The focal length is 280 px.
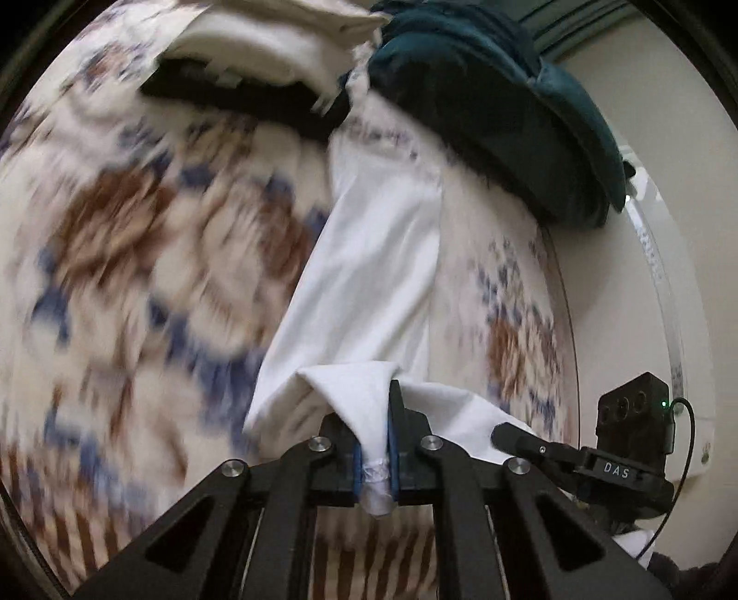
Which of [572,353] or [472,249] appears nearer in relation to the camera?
[472,249]

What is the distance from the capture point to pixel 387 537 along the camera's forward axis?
22.8 centimetres

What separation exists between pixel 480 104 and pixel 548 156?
0.702 ft

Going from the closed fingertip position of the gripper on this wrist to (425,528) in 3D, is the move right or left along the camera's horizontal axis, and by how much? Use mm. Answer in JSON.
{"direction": "right", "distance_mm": 63}

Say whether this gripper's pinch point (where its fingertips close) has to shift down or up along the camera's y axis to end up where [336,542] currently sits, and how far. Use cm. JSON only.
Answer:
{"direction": "down", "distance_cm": 19.0}

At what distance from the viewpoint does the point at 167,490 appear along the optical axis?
0.477 ft

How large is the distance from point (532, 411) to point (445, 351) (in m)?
0.277

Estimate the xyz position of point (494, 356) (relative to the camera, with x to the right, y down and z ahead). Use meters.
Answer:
(0.196, 0.075, 0.417)

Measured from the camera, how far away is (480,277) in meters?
0.462

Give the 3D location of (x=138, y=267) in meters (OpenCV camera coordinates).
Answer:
(-0.211, -0.037, 0.187)

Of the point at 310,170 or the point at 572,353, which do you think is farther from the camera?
the point at 572,353

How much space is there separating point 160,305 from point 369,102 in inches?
20.38

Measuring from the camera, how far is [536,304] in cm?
58.7

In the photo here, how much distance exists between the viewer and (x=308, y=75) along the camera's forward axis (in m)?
0.269

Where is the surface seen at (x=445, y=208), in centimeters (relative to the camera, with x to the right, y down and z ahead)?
(13.2, -17.9, 46.9)

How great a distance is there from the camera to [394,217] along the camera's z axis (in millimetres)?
511

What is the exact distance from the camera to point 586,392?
66.7cm

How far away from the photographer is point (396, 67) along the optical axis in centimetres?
41.9

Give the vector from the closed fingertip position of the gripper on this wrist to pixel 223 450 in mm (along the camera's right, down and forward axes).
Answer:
(-121, 81, 55)

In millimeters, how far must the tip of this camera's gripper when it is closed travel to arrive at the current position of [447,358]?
245

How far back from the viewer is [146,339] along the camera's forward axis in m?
0.175

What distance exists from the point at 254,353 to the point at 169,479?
0.455ft

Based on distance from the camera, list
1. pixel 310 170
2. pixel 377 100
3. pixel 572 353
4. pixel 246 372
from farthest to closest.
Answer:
pixel 572 353, pixel 377 100, pixel 310 170, pixel 246 372

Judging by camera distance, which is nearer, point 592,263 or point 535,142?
point 535,142

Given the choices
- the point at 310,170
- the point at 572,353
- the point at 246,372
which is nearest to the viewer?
the point at 246,372

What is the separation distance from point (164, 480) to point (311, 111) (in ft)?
1.508

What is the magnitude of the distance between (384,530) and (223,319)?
0.875ft
